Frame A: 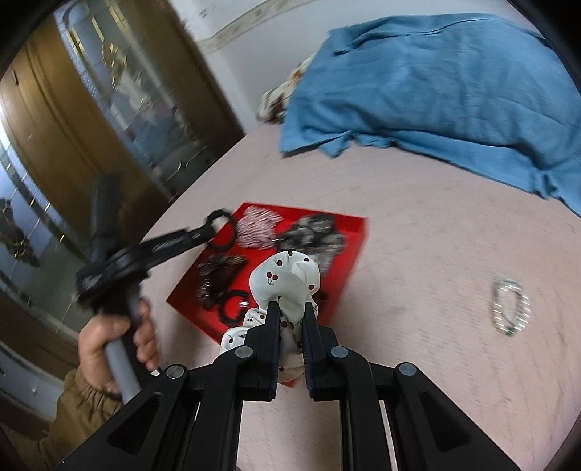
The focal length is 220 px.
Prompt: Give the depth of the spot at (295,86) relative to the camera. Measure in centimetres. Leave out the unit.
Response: 60

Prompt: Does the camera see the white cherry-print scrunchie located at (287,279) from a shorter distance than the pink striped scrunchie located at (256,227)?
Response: yes

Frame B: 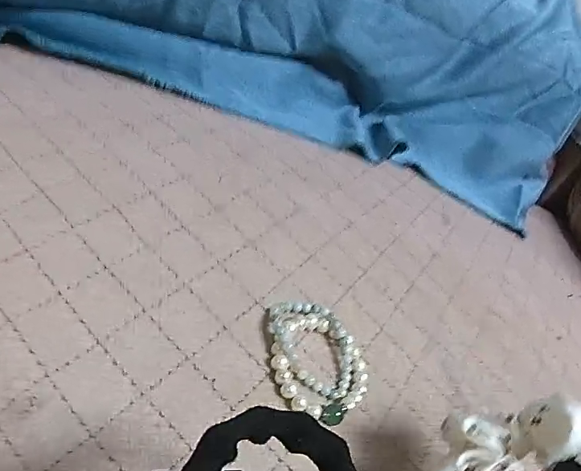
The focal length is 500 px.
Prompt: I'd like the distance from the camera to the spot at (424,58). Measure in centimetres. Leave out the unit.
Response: 53

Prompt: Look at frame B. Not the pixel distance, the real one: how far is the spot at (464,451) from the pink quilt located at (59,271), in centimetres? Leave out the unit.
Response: 22

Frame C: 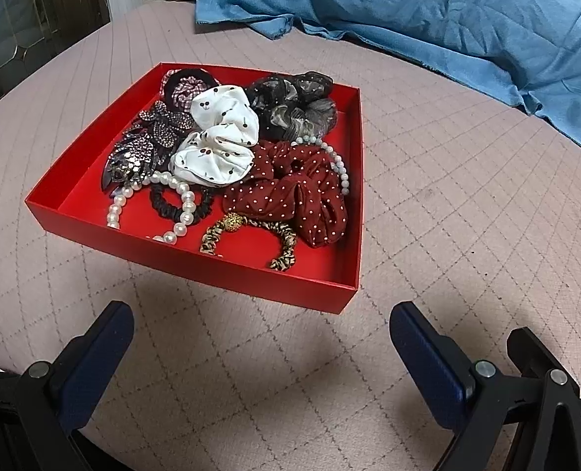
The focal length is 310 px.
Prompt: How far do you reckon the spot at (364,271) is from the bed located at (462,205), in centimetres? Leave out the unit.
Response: 14

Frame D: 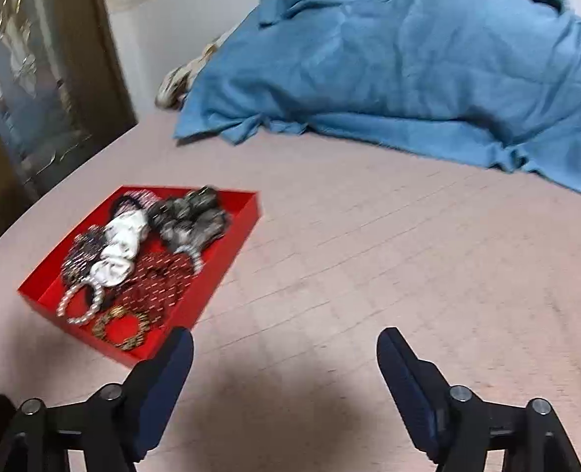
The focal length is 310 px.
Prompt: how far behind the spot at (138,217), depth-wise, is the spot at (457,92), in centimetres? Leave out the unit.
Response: 14

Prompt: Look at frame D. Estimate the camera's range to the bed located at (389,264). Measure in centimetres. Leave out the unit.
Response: 29

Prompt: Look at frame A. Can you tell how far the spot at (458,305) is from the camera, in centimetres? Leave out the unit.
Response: 20

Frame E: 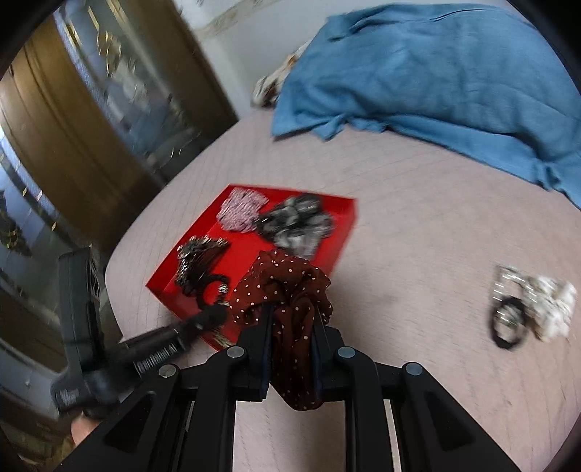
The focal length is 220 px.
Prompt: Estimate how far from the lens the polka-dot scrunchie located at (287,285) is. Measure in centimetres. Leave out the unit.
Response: 13

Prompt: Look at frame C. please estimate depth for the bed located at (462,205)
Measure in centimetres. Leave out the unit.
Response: 26

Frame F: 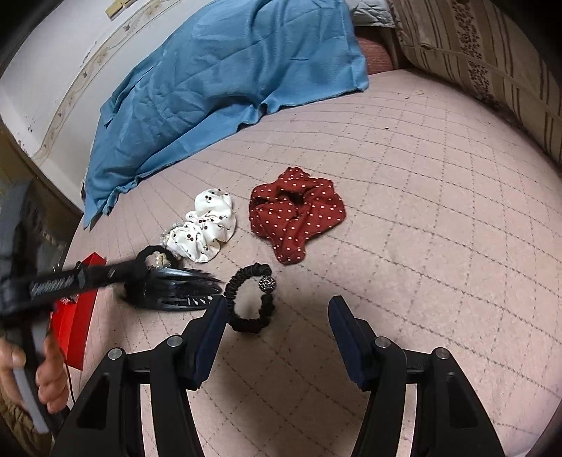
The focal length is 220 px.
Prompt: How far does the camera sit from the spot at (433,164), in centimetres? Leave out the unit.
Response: 17

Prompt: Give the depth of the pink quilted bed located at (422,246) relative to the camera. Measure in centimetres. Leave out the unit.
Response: 14

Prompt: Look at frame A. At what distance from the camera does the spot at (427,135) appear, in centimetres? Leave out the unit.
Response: 38

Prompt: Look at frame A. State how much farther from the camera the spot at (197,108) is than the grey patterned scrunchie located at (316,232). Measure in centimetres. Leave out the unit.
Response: 62

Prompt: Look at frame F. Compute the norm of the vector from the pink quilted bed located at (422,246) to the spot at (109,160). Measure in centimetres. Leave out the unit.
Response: 76

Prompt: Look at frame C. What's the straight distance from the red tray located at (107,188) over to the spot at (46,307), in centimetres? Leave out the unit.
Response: 11

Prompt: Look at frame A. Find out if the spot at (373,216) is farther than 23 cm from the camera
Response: yes

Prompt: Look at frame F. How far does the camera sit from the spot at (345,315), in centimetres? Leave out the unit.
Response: 10

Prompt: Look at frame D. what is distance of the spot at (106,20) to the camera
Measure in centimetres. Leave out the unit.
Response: 83

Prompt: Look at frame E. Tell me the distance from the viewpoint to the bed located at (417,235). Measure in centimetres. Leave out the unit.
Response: 25

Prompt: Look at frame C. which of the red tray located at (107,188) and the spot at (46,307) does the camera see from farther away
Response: red tray located at (107,188)

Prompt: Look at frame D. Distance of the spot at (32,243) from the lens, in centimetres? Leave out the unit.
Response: 40

